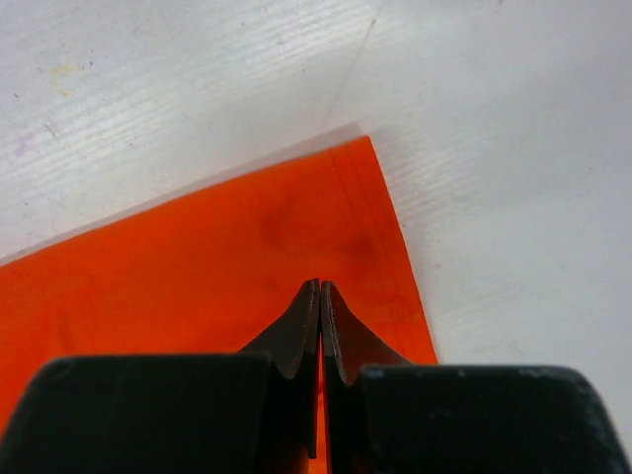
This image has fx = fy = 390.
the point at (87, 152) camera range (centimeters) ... 16.6
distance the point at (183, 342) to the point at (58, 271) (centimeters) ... 6.9
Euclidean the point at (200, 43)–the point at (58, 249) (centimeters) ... 11.7
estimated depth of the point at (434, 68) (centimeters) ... 15.5
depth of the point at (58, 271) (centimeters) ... 18.8
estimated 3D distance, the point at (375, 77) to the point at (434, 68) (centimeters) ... 2.4
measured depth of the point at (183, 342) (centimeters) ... 20.1
